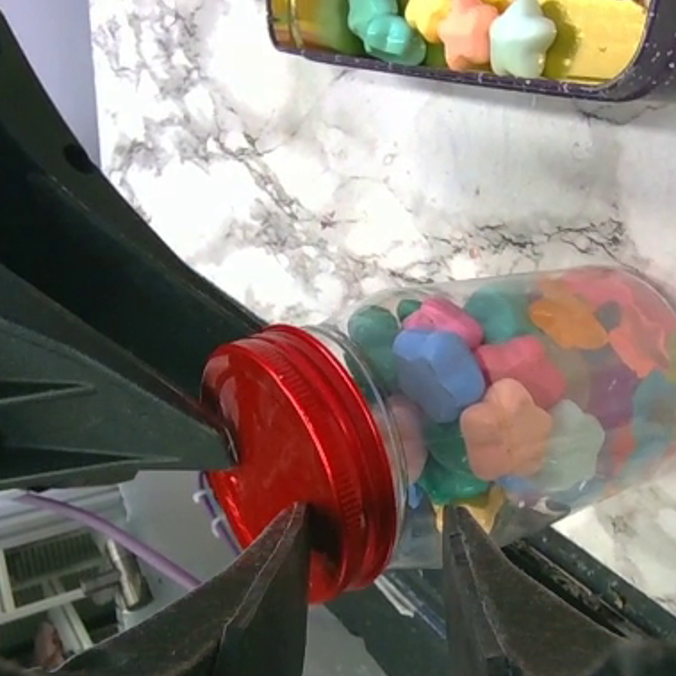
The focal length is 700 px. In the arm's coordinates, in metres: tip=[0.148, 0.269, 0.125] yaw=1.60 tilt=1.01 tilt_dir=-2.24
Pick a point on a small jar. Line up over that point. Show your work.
Small jar: at (514, 398)
Spot straight below the gripper: (383, 523)
Error right in the picture ≈ 0.007 m
Error up in the picture ≈ 0.023 m
Picture right, in the arm's axes = (cos(yaw), sin(yaw)) = (cos(1.60), sin(1.60)) = (-0.029, 1.000)
Picture up, in the arm's axes = (-sin(yaw), cos(yaw)) = (-1.000, -0.029)
Move = error right * picture right + error up * picture up = 0.007 * (-0.029, 1.000) + 0.023 * (-1.000, -0.029) = (-0.023, 0.006) m
Target = tip + move = (0.148, 0.269) + (-0.023, 0.006) = (0.125, 0.275) m
Distance to move = sqrt((-0.023)^2 + 0.006^2) = 0.024 m
Lined up before moving (within 0.02 m)? 0.024 >= 0.02, so no
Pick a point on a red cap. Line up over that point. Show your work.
Red cap: at (291, 407)
Spot straight below the gripper: (383, 523)
Error right in the picture ≈ -0.009 m
Error up in the picture ≈ 0.026 m
Picture right, in the arm's axes = (cos(yaw), sin(yaw)) = (cos(1.60), sin(1.60)) = (-0.029, 1.000)
Picture up, in the arm's axes = (-sin(yaw), cos(yaw)) = (-1.000, -0.029)
Move = error right * picture right + error up * picture up = -0.009 * (-0.029, 1.000) + 0.026 * (-1.000, -0.029) = (-0.026, -0.010) m
Target = tip + move = (0.148, 0.269) + (-0.026, -0.010) = (0.122, 0.259) m
Distance to move = sqrt((-0.026)^2 + (-0.010)^2) = 0.028 m
Lined up before moving (within 0.02 m)? 0.028 >= 0.02, so no
